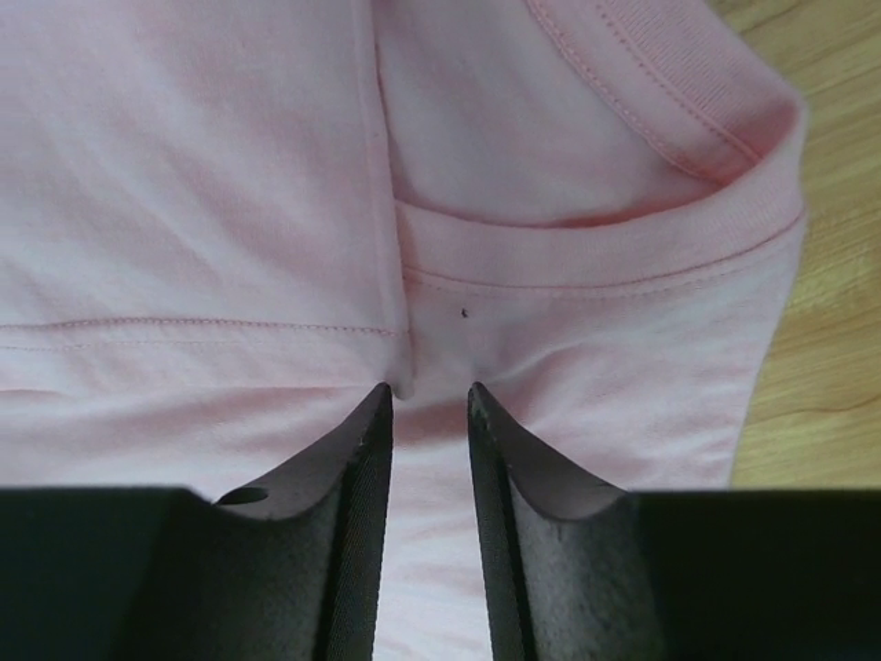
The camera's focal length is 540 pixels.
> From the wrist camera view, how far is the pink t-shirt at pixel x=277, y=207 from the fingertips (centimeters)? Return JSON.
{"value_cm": 6.5}
